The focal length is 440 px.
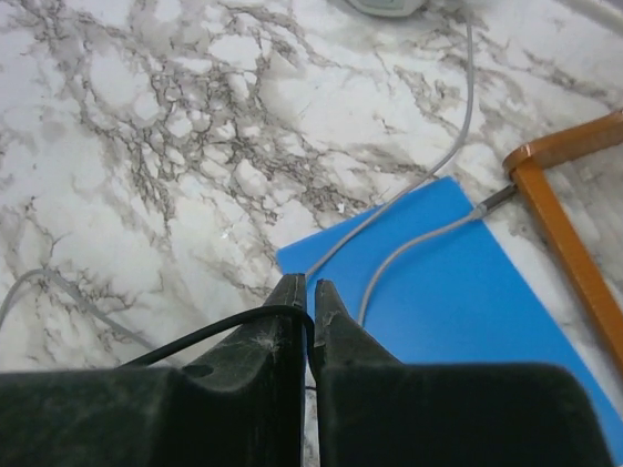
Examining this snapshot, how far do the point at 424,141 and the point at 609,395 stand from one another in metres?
0.236

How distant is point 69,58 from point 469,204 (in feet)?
1.394

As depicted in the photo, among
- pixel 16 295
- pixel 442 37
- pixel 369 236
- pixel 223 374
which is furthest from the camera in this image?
pixel 442 37

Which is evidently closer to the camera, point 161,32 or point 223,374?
point 223,374

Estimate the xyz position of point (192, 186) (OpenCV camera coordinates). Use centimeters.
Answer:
(-10.4, -4.1, 38.5)

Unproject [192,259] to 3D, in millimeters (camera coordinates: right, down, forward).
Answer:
(-97, 21, 360)

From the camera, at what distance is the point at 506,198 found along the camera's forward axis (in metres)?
0.332

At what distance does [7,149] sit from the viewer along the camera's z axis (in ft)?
1.387

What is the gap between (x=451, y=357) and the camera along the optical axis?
29.6cm

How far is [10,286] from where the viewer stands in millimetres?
370

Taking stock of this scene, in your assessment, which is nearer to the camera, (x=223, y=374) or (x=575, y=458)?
(x=575, y=458)

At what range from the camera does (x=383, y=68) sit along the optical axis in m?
0.408

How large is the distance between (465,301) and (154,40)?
395 millimetres

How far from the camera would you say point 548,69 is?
0.388 metres

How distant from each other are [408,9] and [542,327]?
0.977ft

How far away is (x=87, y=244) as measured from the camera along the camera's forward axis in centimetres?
37.6

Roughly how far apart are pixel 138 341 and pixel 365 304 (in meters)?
0.176

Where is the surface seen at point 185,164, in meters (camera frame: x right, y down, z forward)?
(-0.112, -0.062, 0.394)

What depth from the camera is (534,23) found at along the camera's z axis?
0.408 meters

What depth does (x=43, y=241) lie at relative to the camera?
1.254 ft

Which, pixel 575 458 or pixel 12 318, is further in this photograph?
pixel 12 318

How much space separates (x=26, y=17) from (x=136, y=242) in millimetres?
317

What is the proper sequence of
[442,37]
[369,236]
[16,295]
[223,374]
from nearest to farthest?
[223,374] → [369,236] → [16,295] → [442,37]
